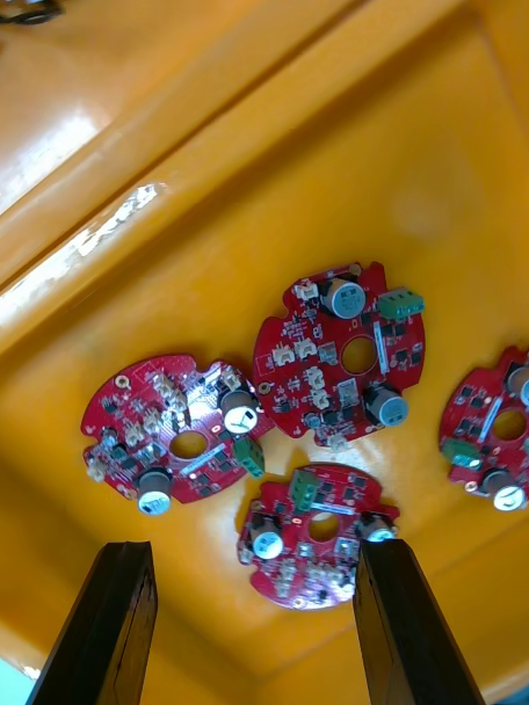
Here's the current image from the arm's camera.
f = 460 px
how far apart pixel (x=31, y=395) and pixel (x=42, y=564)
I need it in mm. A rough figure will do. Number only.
81
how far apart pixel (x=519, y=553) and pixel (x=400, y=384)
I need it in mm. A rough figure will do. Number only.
140
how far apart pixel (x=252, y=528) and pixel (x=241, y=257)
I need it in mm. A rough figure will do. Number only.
144
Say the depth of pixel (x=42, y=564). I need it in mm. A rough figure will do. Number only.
218
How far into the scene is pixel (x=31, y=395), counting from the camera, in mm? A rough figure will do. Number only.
219
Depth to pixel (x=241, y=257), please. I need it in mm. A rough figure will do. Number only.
207
